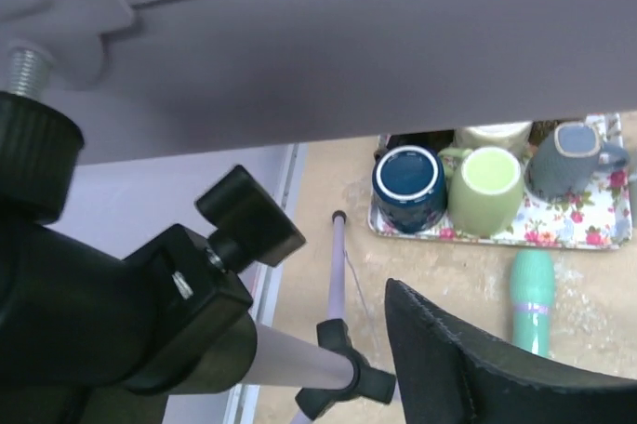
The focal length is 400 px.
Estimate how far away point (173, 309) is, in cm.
12.9
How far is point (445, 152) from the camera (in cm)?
47.9
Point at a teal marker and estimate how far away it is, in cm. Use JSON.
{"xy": [532, 282], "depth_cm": 42.2}
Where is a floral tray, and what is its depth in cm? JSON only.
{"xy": [584, 221], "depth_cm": 46.6}
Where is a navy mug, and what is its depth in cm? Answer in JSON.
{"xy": [409, 181], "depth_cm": 45.8}
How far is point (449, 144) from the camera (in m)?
0.516
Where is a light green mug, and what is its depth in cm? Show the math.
Position in the image: (485, 184)
Edges: (449, 195), (522, 184)
Apparent size = sqrt((522 - 449)**2 + (195 - 184)**2) = 74 px
Physical size ~ 7.6 cm
Depth = focal length * physical size / apparent size = 400 * 7.6 / 74 = 41.1 cm
